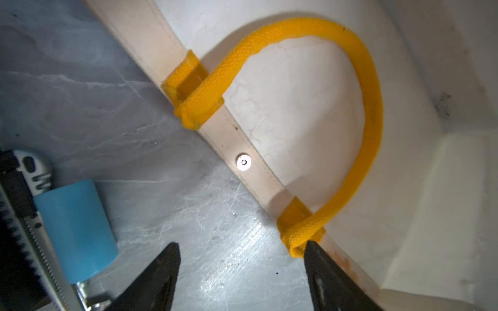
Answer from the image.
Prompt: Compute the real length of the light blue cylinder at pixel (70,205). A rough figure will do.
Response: 6 cm

